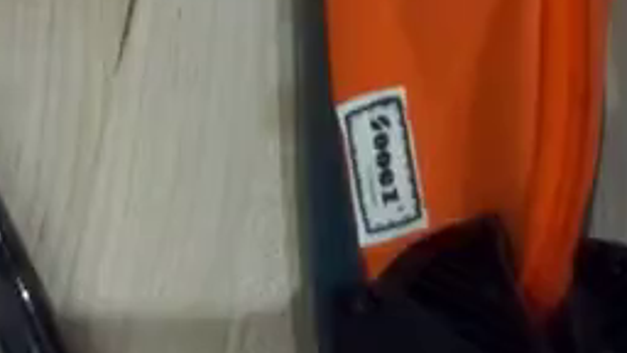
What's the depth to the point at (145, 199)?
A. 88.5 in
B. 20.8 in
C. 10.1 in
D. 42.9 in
C.
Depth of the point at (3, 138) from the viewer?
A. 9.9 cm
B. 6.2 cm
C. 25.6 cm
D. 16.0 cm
C.
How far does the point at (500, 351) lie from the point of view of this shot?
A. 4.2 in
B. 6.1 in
B.
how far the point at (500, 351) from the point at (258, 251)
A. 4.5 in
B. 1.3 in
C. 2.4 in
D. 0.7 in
A.
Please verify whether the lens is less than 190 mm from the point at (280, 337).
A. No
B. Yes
A.
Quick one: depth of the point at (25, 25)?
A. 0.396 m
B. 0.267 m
B.
